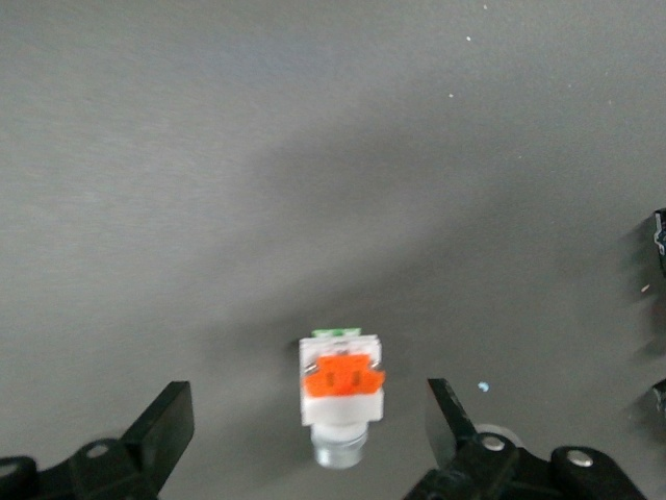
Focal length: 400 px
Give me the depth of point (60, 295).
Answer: The camera is 18.7 cm from point (60, 295).
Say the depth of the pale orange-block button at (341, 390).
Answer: The pale orange-block button at (341, 390) sits about 18.1 cm away.
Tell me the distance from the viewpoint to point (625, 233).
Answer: Maybe 21.1 cm.
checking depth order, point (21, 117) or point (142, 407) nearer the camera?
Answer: point (21, 117)
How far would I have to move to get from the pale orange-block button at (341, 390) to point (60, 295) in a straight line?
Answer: Approximately 13.8 cm.
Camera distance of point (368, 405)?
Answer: Roughly 18.6 cm from the viewpoint.
